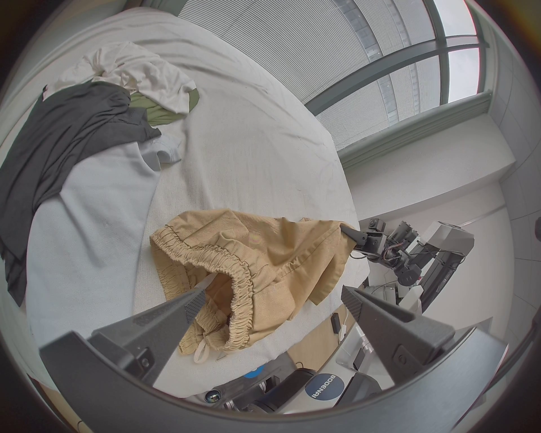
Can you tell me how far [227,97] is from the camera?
36.1cm

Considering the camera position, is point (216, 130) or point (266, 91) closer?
point (216, 130)

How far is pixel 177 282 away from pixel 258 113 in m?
0.544

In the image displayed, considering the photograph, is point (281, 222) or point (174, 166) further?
point (281, 222)

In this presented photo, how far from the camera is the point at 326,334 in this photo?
106.2cm

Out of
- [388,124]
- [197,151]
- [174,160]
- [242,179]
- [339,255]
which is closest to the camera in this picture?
[174,160]

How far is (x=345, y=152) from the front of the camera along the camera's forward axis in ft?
5.221

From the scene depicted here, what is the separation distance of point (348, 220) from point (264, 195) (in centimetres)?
69.3

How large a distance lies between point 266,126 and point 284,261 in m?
0.445

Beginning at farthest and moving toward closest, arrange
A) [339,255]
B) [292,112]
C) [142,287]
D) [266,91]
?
[292,112], [266,91], [339,255], [142,287]

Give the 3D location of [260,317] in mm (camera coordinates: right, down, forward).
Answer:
(-11, 110, 140)

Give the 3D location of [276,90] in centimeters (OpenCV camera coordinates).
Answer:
(3.8, -74.3, 69.3)

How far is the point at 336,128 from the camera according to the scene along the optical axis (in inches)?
54.32

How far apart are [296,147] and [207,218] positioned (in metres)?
0.528

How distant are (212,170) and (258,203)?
0.128 meters

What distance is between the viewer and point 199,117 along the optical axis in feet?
0.915

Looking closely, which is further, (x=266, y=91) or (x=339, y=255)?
(x=266, y=91)

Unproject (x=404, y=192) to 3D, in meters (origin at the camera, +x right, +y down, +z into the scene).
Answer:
(1.674, -0.298, 1.409)

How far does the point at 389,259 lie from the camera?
0.996ft

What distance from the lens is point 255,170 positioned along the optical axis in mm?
367

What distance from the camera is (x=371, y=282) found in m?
2.052

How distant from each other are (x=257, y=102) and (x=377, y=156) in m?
1.892

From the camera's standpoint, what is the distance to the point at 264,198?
0.364 m
